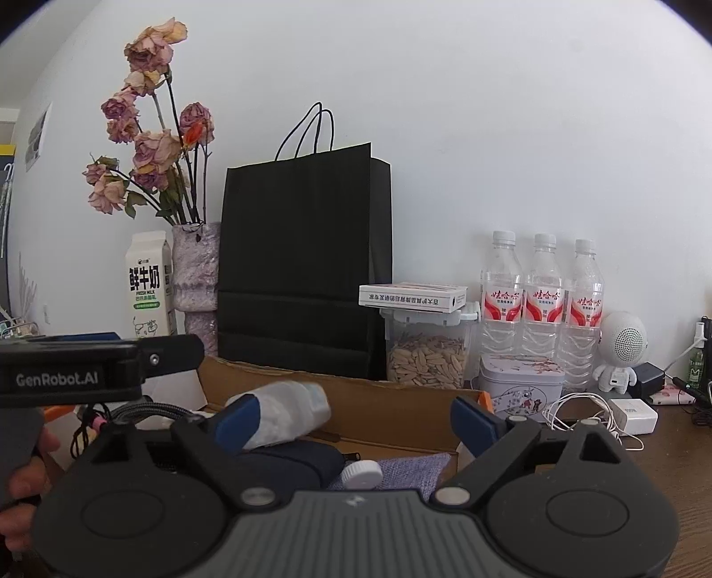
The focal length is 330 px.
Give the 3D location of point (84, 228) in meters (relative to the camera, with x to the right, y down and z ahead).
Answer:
(-0.925, -0.317, 0.809)

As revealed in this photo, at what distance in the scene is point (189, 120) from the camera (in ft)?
1.214

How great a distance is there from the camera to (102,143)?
0.726m

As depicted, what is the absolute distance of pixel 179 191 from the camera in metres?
0.466

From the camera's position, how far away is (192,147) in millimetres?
361

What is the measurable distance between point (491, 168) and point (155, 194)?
60.8 centimetres

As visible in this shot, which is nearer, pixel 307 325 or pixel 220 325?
pixel 307 325

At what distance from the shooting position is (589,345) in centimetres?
38.3

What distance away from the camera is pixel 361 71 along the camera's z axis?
458mm

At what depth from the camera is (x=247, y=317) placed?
483 millimetres

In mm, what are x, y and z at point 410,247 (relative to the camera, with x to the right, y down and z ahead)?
(82, -113, 495)

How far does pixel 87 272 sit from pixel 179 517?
1.192m

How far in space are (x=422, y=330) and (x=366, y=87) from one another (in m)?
0.421

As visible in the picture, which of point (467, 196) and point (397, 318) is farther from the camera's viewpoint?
point (467, 196)

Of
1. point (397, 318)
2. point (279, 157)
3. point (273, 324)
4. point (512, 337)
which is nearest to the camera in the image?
point (397, 318)

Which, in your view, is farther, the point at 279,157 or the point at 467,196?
the point at 279,157

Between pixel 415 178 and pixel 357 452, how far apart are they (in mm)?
395

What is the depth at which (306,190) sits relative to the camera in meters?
0.422

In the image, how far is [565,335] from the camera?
39.6 centimetres

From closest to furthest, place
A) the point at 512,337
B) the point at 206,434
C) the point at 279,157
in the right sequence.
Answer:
the point at 206,434 → the point at 512,337 → the point at 279,157

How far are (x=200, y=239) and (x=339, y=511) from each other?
524 mm

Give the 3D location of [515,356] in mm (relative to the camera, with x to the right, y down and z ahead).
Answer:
(210, 47, 401)

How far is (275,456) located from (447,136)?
0.486m
